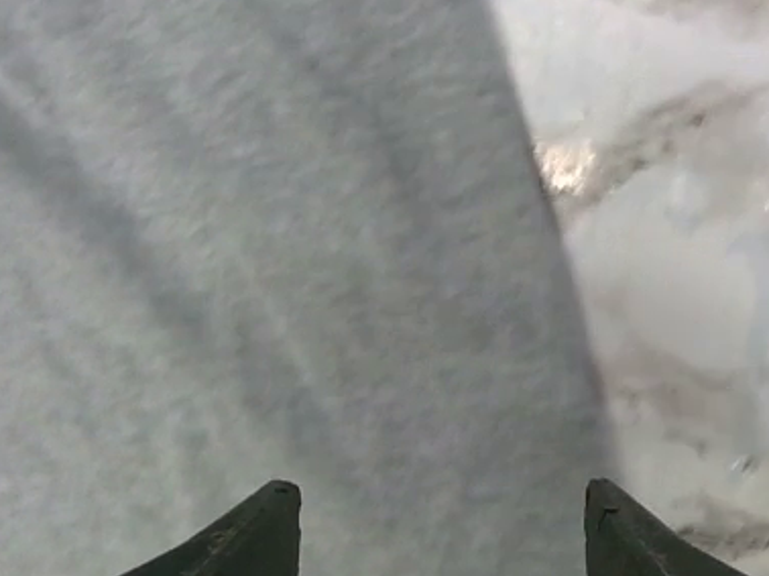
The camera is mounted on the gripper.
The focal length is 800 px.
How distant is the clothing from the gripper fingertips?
4.8 in
